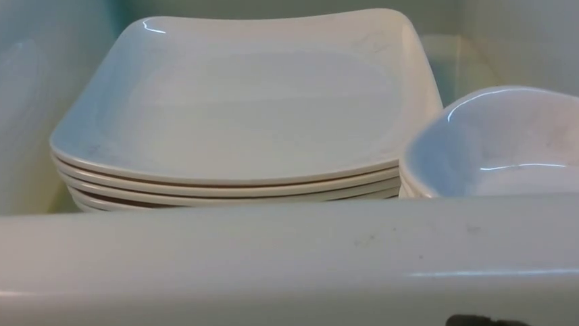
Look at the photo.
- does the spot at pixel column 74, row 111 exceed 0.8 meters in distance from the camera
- no
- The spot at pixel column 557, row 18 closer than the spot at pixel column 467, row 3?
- yes
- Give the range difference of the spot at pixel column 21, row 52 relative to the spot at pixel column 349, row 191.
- ~0.056 meters
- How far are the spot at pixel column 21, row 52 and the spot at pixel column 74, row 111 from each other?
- ~0.047 meters
